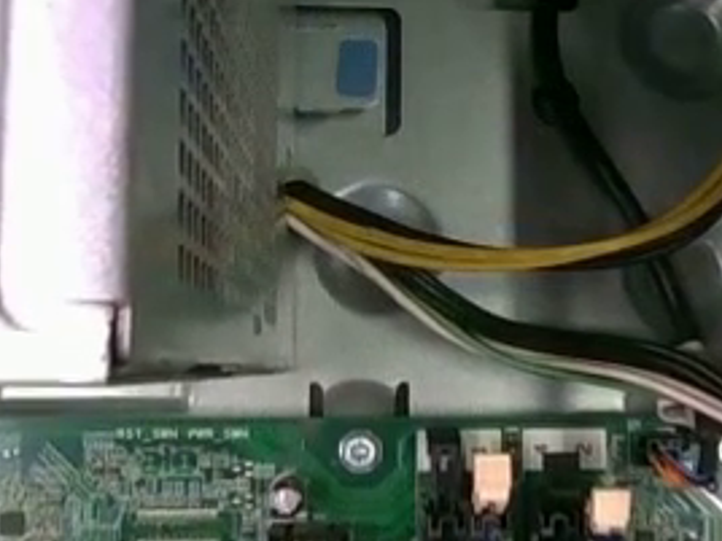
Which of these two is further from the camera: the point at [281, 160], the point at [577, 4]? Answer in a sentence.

Looking at the point at [281, 160] and the point at [577, 4], the one further back is the point at [577, 4].

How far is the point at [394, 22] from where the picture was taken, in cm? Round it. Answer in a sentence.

The image puts the point at [394, 22] at a depth of 22 centimetres.

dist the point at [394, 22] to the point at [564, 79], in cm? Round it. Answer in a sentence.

From the point at [394, 22] to the point at [564, 79] it is 4 centimetres.

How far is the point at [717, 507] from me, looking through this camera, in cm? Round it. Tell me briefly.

The scene depth at the point at [717, 507] is 20 centimetres.

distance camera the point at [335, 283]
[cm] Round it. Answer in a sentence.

Along the camera's viewing axis, the point at [335, 283] is 22 centimetres out.

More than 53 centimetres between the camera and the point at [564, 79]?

no

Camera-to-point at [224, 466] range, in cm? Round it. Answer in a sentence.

The distance between the lens and the point at [224, 466] is 21 centimetres.

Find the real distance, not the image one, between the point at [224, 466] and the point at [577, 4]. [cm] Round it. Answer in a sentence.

The point at [577, 4] lies at a distance from the point at [224, 466] of about 12 centimetres.

